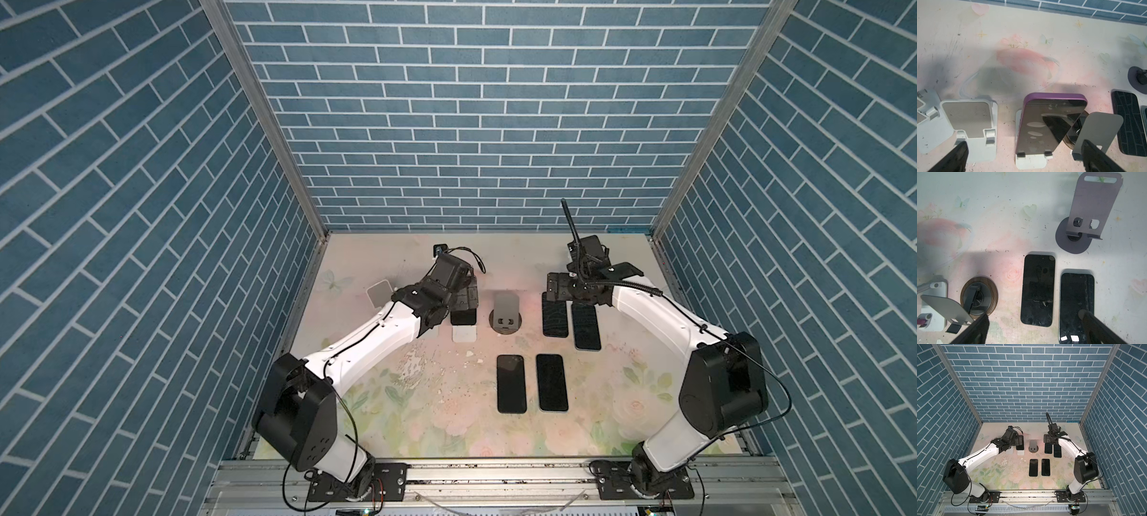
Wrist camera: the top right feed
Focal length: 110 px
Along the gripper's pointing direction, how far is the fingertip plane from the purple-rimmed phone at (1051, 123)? 3.9 cm along the approach axis.
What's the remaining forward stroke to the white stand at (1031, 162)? That'd be 7.6 cm.
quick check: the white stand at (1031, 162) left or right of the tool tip Right, no doubt.
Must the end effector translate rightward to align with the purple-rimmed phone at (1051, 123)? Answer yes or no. yes
